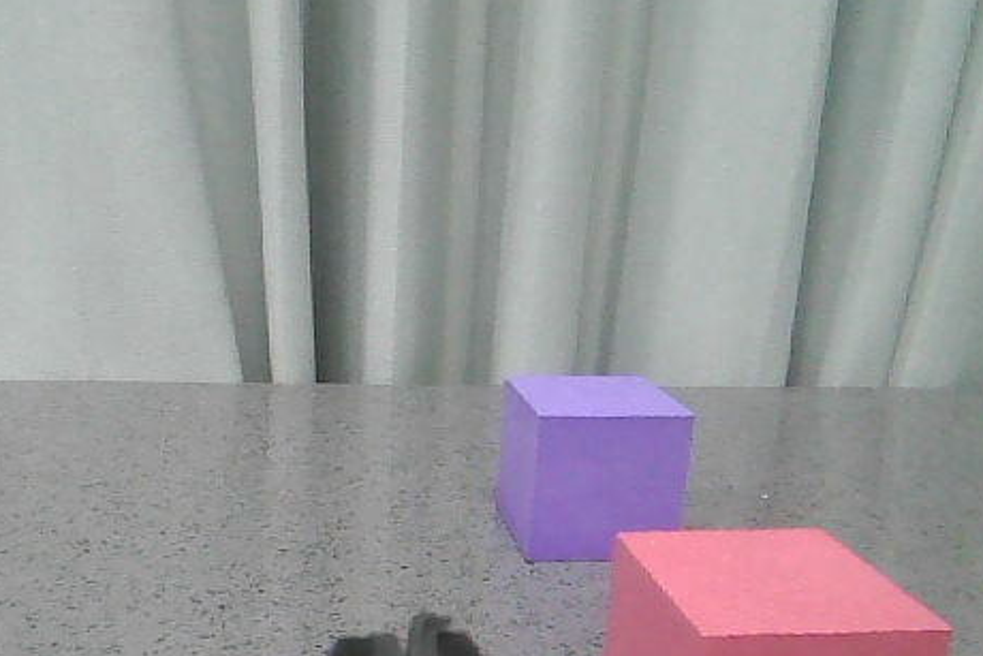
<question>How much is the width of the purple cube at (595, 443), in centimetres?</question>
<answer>The purple cube at (595, 443) is roughly 7.6 centimetres across.</answer>
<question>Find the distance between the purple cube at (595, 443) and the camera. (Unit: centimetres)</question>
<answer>The camera sees the purple cube at (595, 443) at a depth of 39.2 centimetres.</answer>
